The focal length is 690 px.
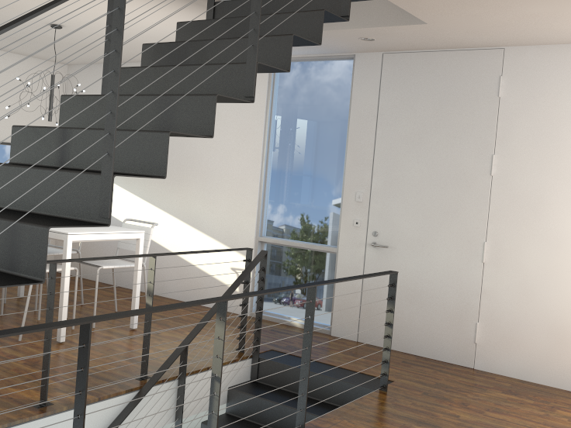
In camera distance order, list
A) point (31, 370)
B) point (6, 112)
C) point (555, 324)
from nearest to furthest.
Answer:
1. point (31, 370)
2. point (555, 324)
3. point (6, 112)

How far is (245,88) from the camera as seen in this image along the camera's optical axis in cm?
282

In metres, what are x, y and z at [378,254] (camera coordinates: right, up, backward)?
(0.69, -0.30, -5.20)

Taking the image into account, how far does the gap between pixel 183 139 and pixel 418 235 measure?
2407 millimetres

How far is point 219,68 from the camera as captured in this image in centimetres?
291

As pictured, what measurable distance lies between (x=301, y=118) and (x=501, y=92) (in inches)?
63.9

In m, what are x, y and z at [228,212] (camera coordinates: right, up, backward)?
(-0.50, 0.02, -5.97)

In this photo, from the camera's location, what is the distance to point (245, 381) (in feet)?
15.0

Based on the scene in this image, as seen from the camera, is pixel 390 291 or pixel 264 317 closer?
pixel 390 291

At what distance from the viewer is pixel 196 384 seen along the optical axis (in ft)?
13.6

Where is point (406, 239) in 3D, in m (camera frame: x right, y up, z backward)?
(0.88, -0.18, -5.07)

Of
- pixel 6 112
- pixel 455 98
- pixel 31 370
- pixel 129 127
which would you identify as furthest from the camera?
pixel 6 112

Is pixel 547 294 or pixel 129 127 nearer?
pixel 129 127

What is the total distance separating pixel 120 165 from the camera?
254cm

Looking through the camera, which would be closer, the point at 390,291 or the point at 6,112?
the point at 390,291

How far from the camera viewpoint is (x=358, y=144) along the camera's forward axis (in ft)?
17.3

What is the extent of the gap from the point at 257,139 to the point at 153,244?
1508mm

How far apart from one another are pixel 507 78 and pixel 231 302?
287 centimetres

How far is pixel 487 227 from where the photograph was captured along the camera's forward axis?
15.6ft

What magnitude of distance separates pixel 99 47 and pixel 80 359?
171 inches

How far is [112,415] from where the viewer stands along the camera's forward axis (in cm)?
358

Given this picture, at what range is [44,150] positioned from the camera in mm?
2778

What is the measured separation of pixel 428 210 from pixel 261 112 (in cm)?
168
